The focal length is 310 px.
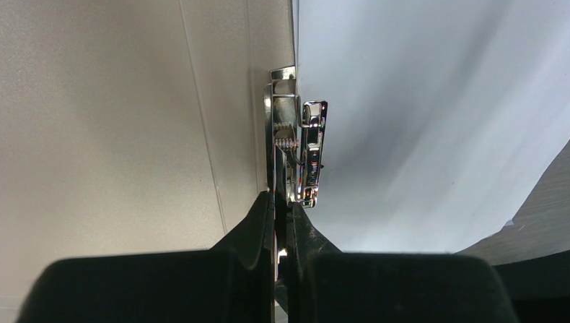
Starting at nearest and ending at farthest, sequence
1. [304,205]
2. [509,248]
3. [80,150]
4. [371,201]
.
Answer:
[80,150] < [304,205] < [371,201] < [509,248]

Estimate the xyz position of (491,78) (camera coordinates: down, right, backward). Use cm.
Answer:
(-4.4, 10.9, -16.1)

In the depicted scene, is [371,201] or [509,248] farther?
[509,248]

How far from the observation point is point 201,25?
0.342 ft

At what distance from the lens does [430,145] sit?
180 mm

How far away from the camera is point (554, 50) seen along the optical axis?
0.162 meters

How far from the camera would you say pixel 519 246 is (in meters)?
0.354

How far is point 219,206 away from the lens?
0.160 metres

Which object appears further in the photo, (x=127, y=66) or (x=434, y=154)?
(x=434, y=154)

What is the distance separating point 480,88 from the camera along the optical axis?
0.163 meters

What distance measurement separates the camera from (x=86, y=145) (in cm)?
11.8

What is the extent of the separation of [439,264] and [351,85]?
113 millimetres

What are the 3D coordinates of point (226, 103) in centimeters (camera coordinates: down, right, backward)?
(-2.3, -2.3, -12.5)

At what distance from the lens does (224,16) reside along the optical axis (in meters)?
0.105

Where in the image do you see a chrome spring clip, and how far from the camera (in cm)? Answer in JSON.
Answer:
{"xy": [305, 152], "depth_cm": 14.9}

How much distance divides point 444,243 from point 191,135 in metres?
0.246

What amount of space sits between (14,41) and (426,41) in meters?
0.147

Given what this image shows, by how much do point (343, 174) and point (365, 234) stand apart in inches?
2.77
